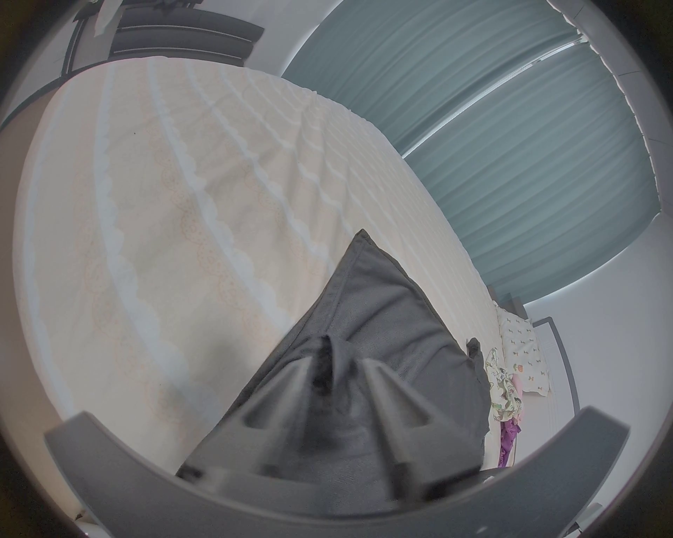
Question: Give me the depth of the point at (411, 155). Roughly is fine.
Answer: 124 centimetres

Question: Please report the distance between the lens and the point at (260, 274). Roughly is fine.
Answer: 14 centimetres

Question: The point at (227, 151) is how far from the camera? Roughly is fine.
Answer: 16 centimetres

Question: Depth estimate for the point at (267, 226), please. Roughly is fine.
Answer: 16 centimetres

